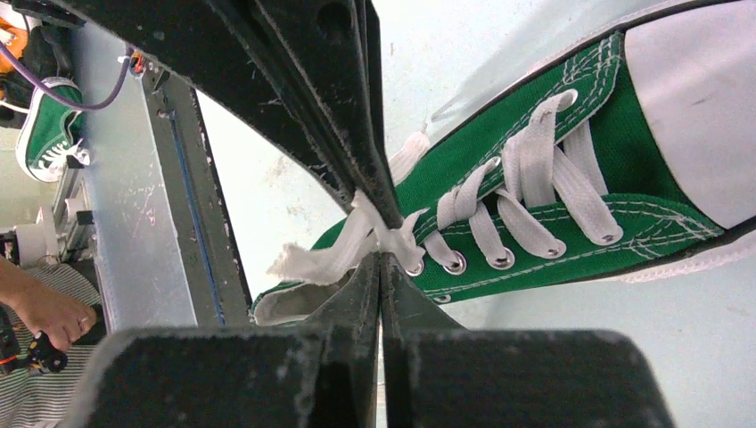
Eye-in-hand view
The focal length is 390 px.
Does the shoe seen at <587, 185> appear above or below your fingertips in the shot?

Above

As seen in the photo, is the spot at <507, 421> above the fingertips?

No

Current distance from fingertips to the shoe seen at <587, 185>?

Approximately 7.7 cm

